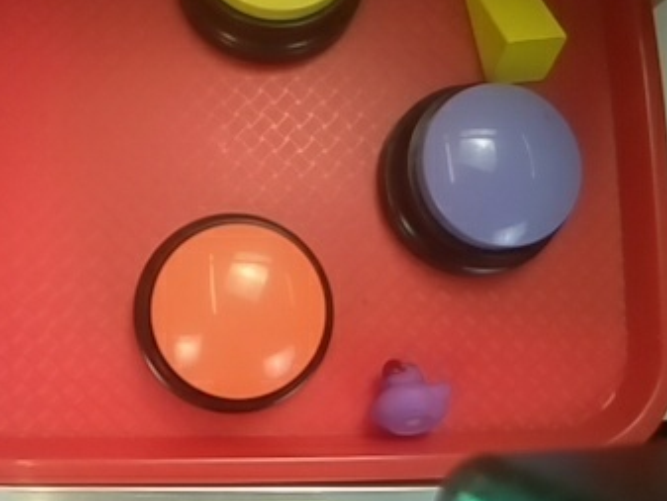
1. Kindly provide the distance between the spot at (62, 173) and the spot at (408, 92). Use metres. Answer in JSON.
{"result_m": 0.166}
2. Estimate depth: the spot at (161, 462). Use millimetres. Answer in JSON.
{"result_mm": 266}
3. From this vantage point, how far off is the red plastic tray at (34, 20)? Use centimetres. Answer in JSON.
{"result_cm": 29.7}
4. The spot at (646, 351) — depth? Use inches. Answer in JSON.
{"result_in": 12.8}
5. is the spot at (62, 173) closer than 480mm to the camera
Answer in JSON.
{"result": true}
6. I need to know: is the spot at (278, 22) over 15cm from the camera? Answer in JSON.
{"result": true}
